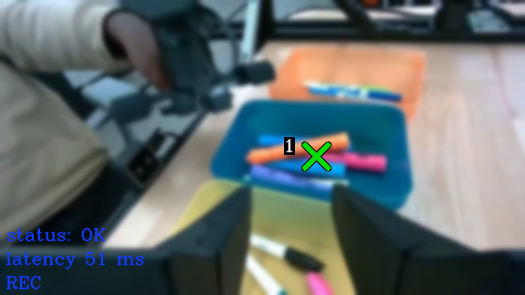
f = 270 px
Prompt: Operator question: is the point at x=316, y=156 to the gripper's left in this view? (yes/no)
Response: no

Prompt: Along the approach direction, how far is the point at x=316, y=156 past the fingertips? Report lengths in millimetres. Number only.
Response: 193

